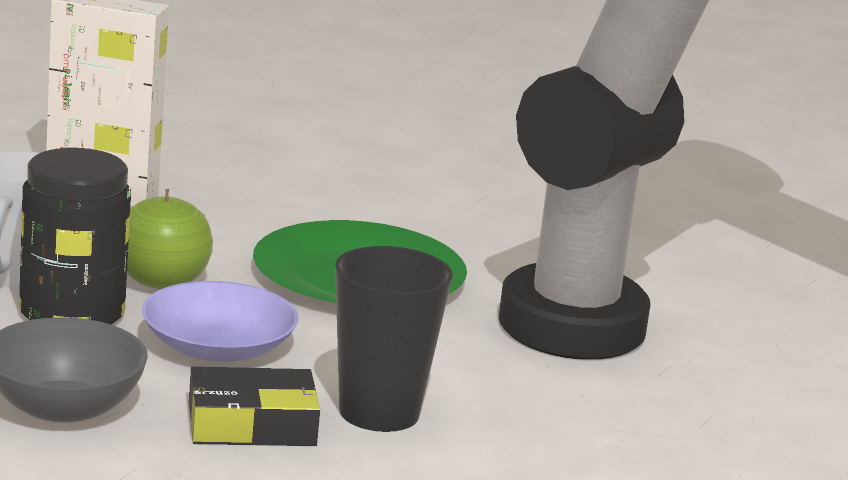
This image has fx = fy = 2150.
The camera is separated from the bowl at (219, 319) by 1.65 m.
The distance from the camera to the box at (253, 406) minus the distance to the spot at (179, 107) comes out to -0.63 m.
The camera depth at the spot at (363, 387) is 1.51 m.
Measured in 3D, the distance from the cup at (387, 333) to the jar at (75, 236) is 0.26 m.
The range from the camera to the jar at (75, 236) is 1.58 m.
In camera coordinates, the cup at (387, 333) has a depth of 1.48 m.
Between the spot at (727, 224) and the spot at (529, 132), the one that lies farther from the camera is the spot at (727, 224).
